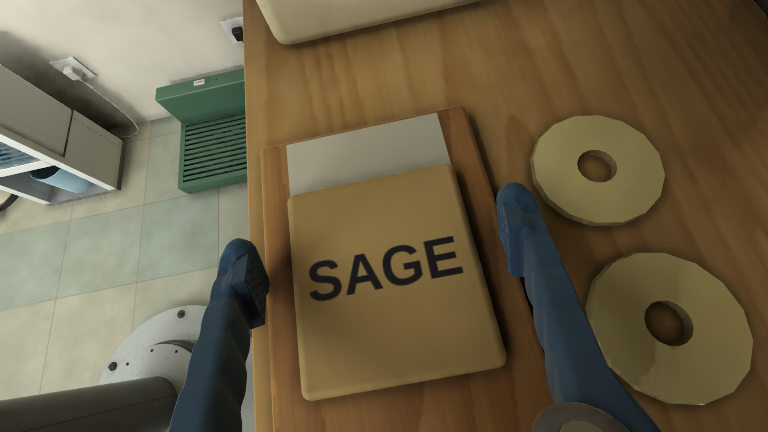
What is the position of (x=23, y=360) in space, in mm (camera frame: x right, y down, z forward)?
(-1201, 481, 1102)

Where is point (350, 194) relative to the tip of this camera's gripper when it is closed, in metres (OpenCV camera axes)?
(-0.016, -0.023, 0.012)

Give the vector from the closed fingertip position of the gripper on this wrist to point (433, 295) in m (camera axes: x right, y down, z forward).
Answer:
(0.028, 0.029, -0.012)

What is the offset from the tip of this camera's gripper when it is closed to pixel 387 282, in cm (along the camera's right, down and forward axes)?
(0.5, 2.3, -0.7)

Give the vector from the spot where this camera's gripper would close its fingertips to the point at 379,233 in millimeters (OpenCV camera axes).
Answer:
(1, -1, 2)

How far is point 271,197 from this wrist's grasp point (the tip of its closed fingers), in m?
0.077

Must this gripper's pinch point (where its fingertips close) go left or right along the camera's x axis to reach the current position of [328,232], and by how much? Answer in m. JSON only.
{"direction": "left", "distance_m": 0.027}

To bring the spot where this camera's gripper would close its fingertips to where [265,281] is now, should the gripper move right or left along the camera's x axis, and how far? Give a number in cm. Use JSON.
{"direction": "left", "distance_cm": 5.9}

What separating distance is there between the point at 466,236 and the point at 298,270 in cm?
9.1

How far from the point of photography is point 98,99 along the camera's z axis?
1247mm

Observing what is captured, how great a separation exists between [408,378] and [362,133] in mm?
144

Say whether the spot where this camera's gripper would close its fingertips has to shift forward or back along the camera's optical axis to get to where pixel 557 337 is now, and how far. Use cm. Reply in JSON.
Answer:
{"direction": "back", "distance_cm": 9.2}

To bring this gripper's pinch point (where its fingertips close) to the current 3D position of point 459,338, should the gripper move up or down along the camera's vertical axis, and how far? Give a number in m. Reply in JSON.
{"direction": "down", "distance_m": 0.047}

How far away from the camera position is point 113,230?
1231 mm

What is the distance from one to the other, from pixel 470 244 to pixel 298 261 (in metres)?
0.092

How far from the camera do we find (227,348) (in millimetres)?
109

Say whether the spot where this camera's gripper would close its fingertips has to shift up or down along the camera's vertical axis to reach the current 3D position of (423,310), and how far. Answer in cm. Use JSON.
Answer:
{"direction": "down", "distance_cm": 3.6}

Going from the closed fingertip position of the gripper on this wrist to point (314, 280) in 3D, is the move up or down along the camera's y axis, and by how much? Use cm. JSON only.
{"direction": "down", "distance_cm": 2.3}

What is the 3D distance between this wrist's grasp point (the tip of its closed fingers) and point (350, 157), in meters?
0.060

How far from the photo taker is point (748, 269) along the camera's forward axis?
0.174 metres
